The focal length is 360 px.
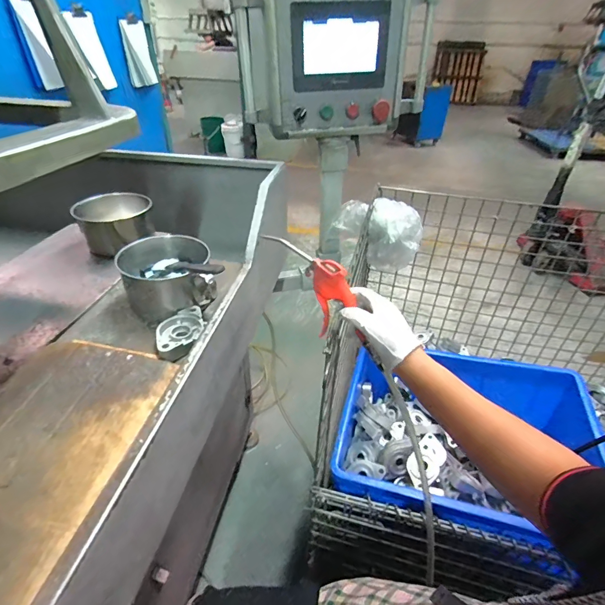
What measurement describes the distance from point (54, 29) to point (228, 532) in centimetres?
122.6

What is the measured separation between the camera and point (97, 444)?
1.242ft

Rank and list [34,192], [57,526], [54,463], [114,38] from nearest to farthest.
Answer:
[57,526] → [54,463] → [34,192] → [114,38]

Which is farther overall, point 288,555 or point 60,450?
point 288,555

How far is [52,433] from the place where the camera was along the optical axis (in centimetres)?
38.1

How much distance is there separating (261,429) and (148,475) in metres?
1.053

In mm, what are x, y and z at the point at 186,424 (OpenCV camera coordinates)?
(-141, 147, 437)

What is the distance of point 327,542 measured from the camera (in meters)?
0.829

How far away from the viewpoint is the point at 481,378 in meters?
1.120

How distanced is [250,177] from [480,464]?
72.1cm

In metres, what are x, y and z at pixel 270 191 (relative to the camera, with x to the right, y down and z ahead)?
(-0.064, -0.222, 0.725)

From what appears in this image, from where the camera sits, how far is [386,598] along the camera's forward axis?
0.468 m

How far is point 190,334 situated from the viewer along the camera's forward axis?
530 mm

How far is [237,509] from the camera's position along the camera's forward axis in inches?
45.56

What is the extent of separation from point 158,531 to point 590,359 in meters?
1.631

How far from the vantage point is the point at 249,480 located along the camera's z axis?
4.037ft

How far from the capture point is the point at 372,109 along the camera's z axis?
31.16 inches

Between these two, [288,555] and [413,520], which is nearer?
[413,520]

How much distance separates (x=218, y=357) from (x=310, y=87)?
1.967ft

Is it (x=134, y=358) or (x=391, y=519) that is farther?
(x=391, y=519)

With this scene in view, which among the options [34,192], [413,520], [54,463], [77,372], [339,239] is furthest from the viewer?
[34,192]

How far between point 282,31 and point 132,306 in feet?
1.923

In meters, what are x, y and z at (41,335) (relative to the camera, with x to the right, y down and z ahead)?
(-0.396, 0.050, 0.547)
